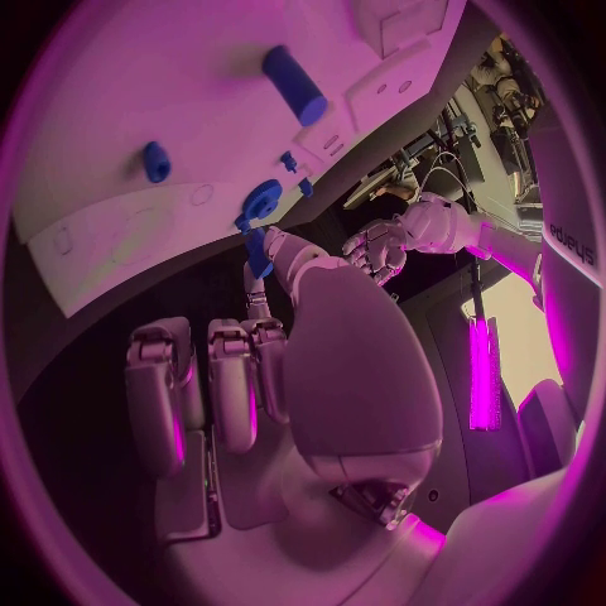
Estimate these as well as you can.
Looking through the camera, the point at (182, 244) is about 17.1 cm away.
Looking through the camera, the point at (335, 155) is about 23.5 cm away.
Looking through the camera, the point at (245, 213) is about 21.2 cm away.
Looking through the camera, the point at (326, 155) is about 21.5 cm away.
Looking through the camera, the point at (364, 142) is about 25.6 cm away.
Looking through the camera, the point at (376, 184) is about 135.9 cm away.
